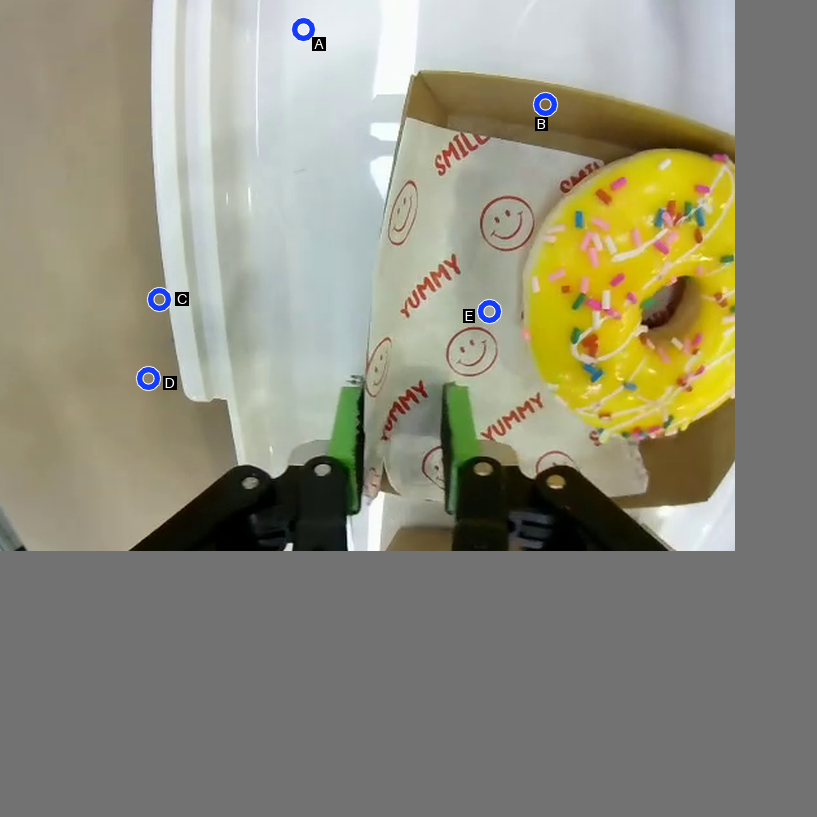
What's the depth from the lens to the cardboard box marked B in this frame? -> 4.5 inches
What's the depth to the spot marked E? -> 5.8 inches
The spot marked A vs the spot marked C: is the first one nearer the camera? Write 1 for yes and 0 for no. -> 1
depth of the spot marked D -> 7.6 inches
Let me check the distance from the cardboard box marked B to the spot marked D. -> 7.5 inches
